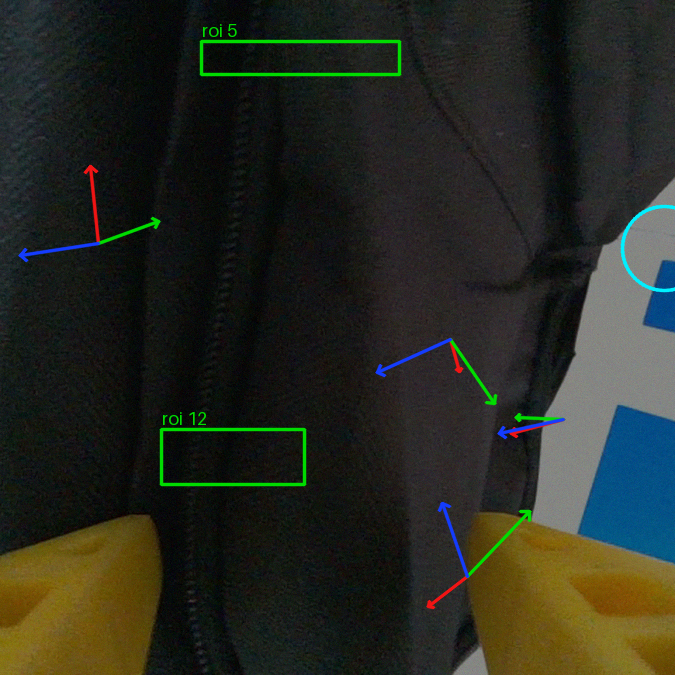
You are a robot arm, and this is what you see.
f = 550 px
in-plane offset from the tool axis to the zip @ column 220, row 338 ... 0.016 m left, 0.029 m up
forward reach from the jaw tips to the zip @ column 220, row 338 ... 0.018 m
